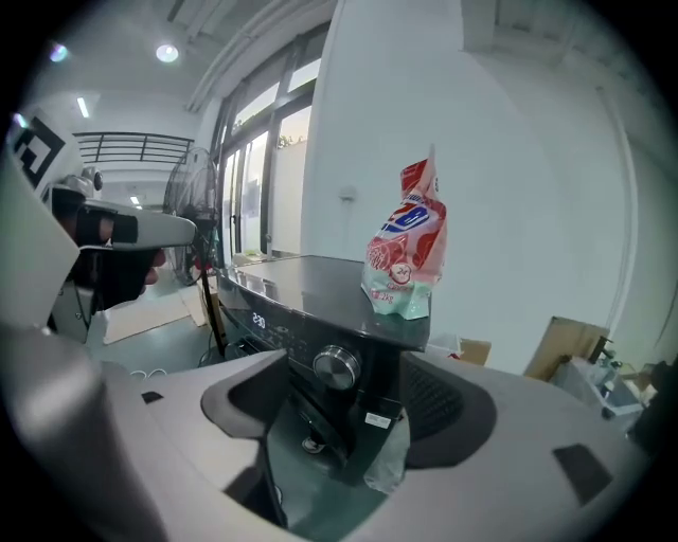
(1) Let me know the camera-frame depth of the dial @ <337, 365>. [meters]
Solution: 0.192 metres
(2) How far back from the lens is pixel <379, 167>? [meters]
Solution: 0.842 metres
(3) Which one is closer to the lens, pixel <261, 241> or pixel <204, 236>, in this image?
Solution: pixel <204, 236>
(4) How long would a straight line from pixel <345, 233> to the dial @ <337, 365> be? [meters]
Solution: 0.929 metres
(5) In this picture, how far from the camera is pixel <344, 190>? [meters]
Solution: 0.982 metres
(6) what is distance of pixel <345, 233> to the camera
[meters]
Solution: 1.037 metres
